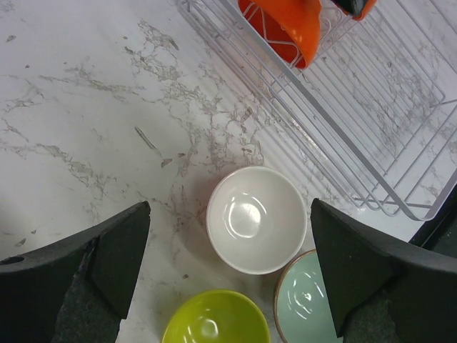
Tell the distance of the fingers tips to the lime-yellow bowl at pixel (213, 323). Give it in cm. 21.8
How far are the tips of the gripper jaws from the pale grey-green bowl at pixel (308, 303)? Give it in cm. 24.8
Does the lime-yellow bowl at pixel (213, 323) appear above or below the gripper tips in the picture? below
